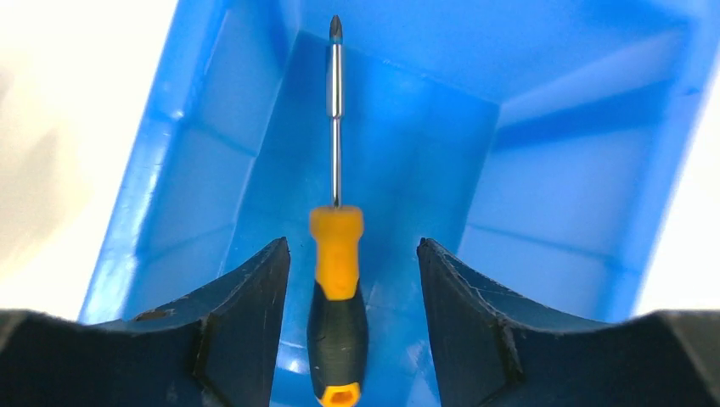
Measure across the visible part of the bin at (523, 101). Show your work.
Real size ~ 15.8 cm
Edges: (116, 203), (666, 203)
Size in pixels = 666 - 116 = 550 px
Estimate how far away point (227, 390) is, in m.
0.079
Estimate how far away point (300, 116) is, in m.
0.201
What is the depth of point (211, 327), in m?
0.070
